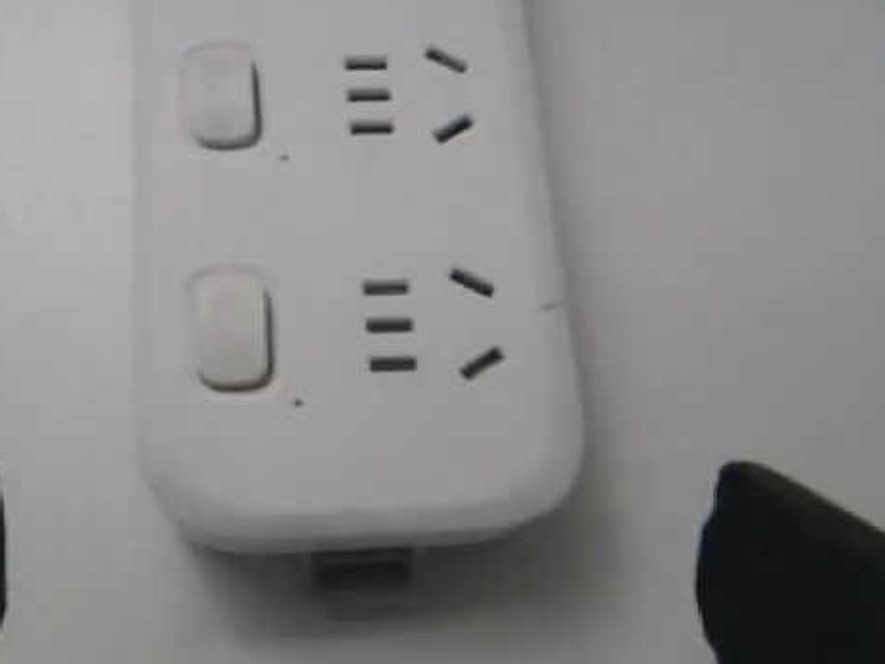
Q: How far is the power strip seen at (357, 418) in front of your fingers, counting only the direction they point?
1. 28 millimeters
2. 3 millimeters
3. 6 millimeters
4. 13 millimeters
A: 1. 28 millimeters
